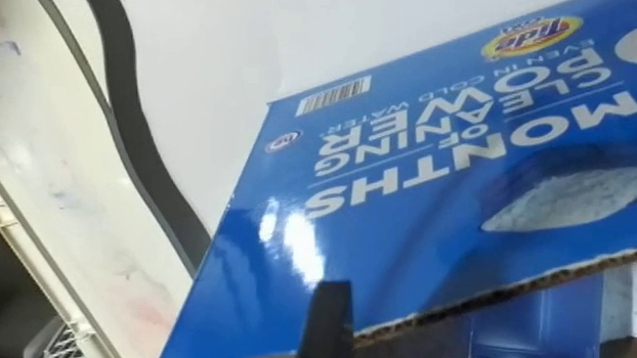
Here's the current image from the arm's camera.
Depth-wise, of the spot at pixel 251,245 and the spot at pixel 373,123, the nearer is the spot at pixel 251,245.
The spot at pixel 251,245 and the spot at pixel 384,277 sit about 7cm from each other.
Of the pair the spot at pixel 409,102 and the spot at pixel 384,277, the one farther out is the spot at pixel 409,102.
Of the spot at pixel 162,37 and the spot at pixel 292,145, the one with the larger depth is the spot at pixel 162,37.
